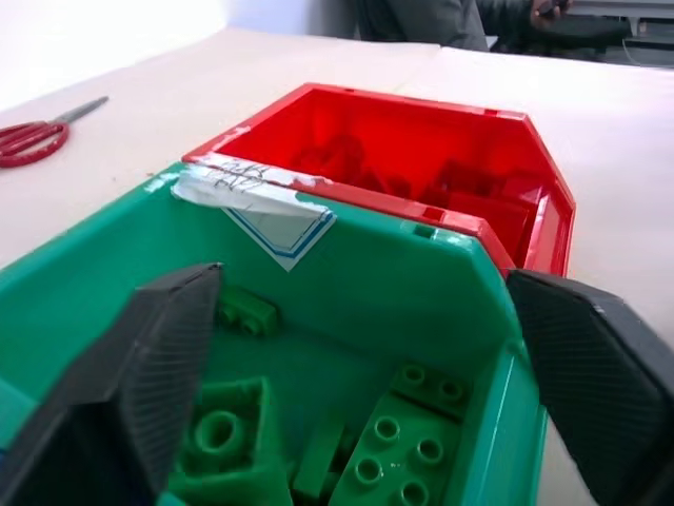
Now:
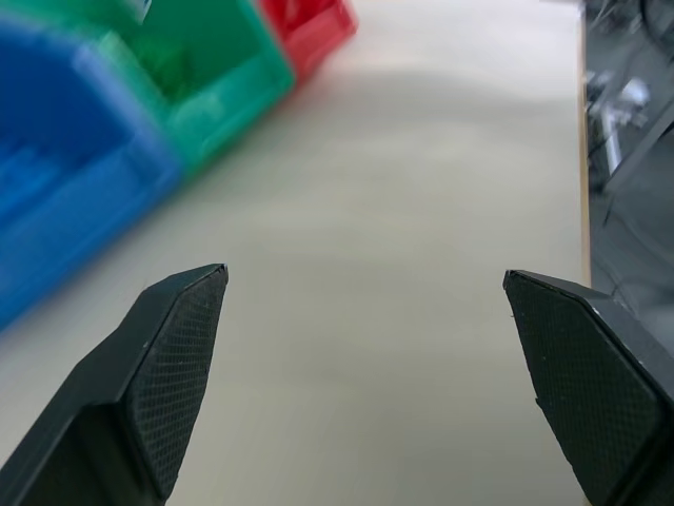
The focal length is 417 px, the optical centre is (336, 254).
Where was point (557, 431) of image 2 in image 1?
on the gripper
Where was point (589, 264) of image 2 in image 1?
out of view
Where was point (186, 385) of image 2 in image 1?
on the gripper
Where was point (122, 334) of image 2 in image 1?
on the gripper
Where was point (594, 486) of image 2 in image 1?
on the gripper
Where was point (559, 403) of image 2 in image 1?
on the gripper
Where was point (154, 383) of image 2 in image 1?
on the gripper
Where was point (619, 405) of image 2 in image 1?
on the gripper
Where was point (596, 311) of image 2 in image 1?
on the gripper
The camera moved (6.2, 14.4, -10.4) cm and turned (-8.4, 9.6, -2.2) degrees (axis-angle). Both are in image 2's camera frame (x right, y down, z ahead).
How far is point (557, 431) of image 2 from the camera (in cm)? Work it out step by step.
Same point in image 1: it moves with the camera, so can't triangulate
Depth by eye: about 7.8 cm
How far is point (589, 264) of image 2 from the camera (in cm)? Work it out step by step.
Same point in image 1: out of view, so can't triangulate
Depth by eye: about 22.4 cm
